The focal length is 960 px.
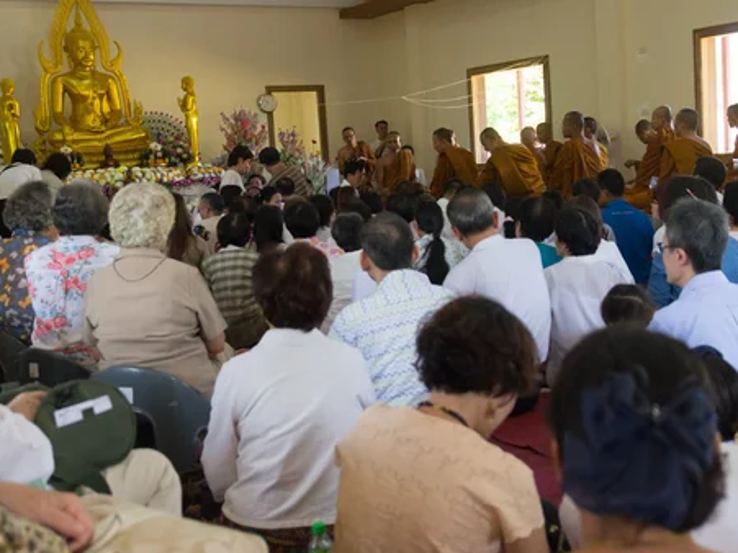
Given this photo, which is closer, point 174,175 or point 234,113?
point 174,175

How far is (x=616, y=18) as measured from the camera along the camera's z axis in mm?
9765

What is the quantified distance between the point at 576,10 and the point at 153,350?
8.49 meters

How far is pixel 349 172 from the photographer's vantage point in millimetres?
9345

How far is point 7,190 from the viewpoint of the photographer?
802cm

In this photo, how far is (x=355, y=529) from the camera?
1712 mm

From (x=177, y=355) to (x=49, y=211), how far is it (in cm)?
114

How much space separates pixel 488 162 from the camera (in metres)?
9.05

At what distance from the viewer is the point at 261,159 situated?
8.32 meters

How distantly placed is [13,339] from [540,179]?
254 inches

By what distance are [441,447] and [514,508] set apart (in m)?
0.16

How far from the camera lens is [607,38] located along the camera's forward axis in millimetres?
9894

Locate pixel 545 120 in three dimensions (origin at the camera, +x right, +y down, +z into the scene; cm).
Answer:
(207, -183, 1120)

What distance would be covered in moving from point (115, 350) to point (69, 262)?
0.52m

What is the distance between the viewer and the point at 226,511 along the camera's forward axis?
2.39 metres

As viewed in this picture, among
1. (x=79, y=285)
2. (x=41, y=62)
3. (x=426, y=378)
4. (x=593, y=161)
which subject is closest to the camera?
(x=426, y=378)

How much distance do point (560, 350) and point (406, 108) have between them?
9.46 metres

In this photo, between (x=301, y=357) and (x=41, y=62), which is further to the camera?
(x=41, y=62)

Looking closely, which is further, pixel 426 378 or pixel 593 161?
pixel 593 161

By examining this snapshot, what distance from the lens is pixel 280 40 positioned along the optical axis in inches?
519

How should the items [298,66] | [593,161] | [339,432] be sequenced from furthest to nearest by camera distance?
[298,66], [593,161], [339,432]

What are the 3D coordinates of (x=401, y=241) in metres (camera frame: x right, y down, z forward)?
(0.11, -0.12, 3.24)

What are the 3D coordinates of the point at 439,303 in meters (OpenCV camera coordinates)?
(0.22, 0.08, 2.97)
